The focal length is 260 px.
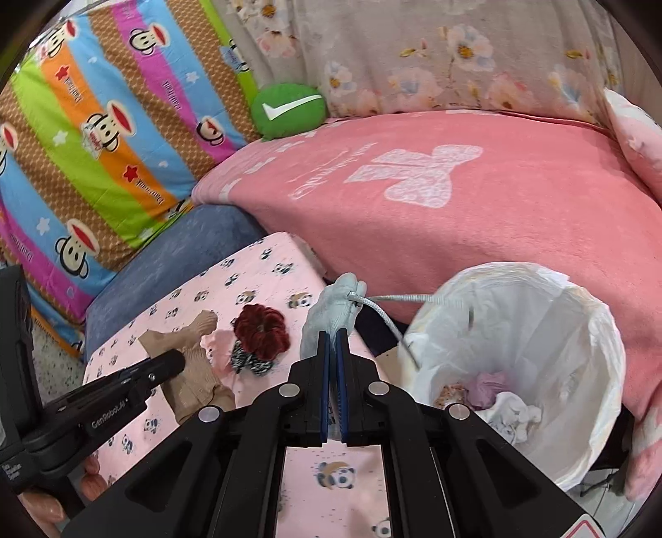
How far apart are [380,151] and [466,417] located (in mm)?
594

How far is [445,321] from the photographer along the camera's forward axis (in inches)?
10.39

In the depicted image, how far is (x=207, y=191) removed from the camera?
84.9 cm

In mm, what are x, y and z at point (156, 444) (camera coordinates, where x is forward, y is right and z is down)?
(230, -239, 224)

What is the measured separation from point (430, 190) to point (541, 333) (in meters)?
0.265

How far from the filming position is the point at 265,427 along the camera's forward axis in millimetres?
62

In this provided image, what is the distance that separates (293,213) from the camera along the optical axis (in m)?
0.510

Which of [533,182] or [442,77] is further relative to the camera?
[442,77]

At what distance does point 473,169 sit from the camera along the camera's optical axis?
373 mm

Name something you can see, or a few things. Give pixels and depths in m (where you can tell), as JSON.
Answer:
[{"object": "grey drawstring pouch", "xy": [331, 319], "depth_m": 0.131}, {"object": "dark red scrunchie", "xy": [261, 331], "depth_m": 0.277}, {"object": "white-lined trash bin", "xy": [600, 373]}, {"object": "pink blanket", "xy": [497, 232], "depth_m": 0.262}]

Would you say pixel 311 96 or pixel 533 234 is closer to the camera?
pixel 533 234

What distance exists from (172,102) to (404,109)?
0.921m

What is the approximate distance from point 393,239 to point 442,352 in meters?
0.176

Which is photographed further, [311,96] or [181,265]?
[311,96]

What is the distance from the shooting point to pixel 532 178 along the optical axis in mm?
307

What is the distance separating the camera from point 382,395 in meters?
0.075

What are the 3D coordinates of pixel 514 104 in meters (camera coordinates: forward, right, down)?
(0.514, 0.579, -0.552)

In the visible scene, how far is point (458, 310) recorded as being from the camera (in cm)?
27.2
